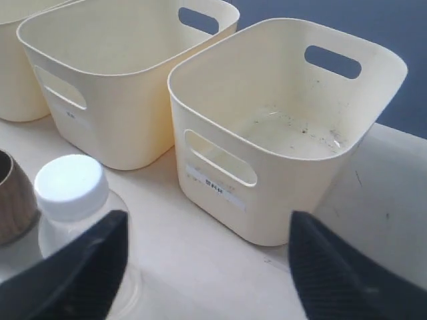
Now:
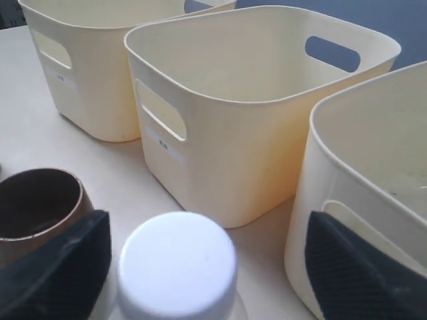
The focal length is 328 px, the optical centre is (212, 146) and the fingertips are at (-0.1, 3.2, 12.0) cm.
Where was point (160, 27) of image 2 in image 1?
[48, 16]
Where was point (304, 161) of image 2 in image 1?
[171, 110]
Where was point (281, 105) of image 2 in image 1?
[149, 73]
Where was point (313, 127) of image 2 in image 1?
[169, 87]
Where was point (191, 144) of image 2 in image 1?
[92, 111]
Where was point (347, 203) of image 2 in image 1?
[193, 129]
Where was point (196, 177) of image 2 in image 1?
[101, 135]
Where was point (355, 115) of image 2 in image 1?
[206, 72]
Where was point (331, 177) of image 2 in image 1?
[182, 115]
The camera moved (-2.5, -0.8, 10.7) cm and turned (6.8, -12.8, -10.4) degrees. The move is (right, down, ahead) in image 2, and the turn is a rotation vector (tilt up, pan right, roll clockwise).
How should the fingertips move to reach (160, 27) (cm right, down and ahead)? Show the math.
Match in image 1: (48, 16)
Lens distortion: small, but the shift is too small to rely on once the turn is undone
Estimated depth ≈ 33.1 cm
Right of the camera = (x − centre x) × depth / focal length = (160 − 212) × 33.1 / 328 = -5.2 cm
Down from the camera = (y − centre y) × depth / focal length = (27 − 146) × 33.1 / 328 = -12.0 cm
From the fingertips = (right, down, depth) − fingertips = (-5.2, -12.0, 33.1) − (-0.1, 3.2, 12.0) = (-5.1, -15.2, 21.1) cm
Between the fingers? no
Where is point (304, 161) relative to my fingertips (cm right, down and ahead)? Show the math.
Match in image 1: (171, 110)
Lens distortion: small
With the camera's turn undone = (171, 110) rotated by (-6.8, 12.8, 10.4) degrees = (248, 149)
Disparity in x = 248 − 304 = -56 px
Pixels from centre = 248 − 212 = 36 px
Depth = (focal length × move right − pixels from centre × move ahead) / disparity = (328 × (-2.5) − 36 × 10.7) / (-56) = (-820 − 385.2) / (-56) = -1205.2 / (-56) = 21.5 cm
Right of the camera = (x − centre x) × depth / focal length = (304 − 212) × 21.5 / 328 = 6.0 cm
Down from the camera = (y − centre y) × depth / focal length = (161 − 146) × 21.5 / 328 = 1.0 cm
From the fingertips = (right, down, depth) − fingertips = (6.0, 1.0, 21.5) − (-0.1, 3.2, 12.0) = (6.1, -2.2, 9.5) cm
Between the fingers? no
